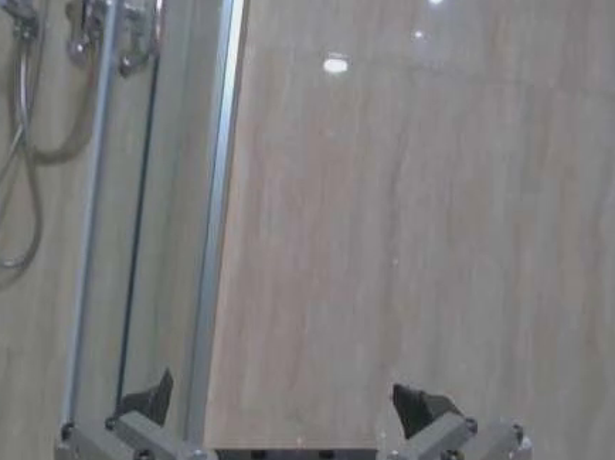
Input: Is the shower hose seen at <20, 176> out past 2000 mm from the camera?
Output: no
Input: I'm wondering how far the shower hose seen at <20, 176> is from the point at <325, 54>.
Output: 700 mm
Input: Estimate depth: the point at <299, 299>.
Output: 912 mm
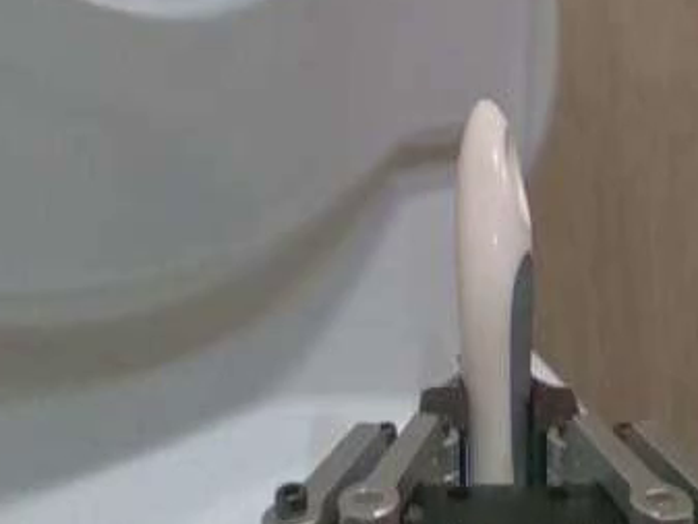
Input: Is the handle seen at <487, 282> out past 80 mm from the camera?
Output: yes
Input: I'm wondering how far the handle seen at <487, 282> is from the point at <357, 473>.
Output: 61 mm
Input: Estimate depth: the point at <531, 52>.
Output: 290 mm
